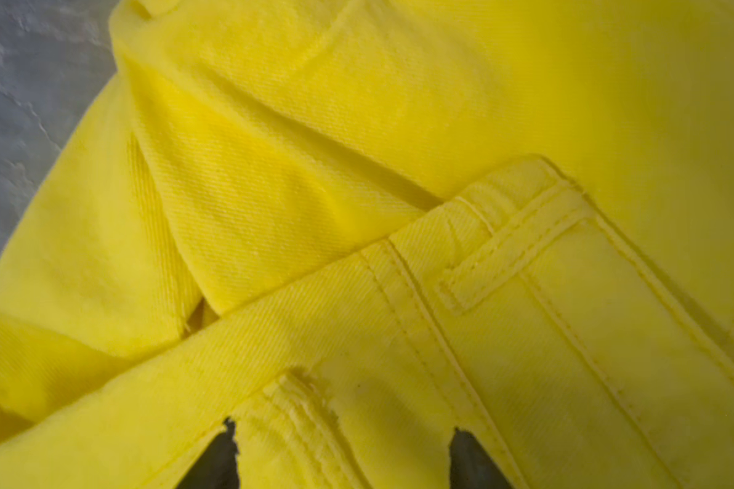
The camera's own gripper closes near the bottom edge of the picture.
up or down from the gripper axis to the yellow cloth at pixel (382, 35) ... up
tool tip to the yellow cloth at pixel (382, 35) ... 120 mm
